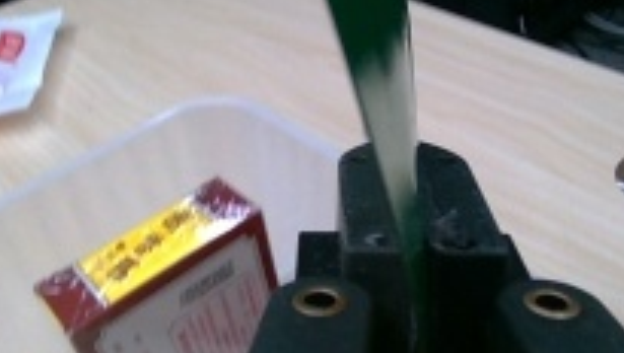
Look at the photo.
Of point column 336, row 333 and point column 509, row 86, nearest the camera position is point column 336, row 333.
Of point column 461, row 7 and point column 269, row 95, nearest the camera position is point column 269, row 95.
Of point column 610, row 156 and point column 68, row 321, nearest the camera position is point column 68, row 321.
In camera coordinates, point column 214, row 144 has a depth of 0.303 m.
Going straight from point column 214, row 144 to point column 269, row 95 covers 0.161 m.
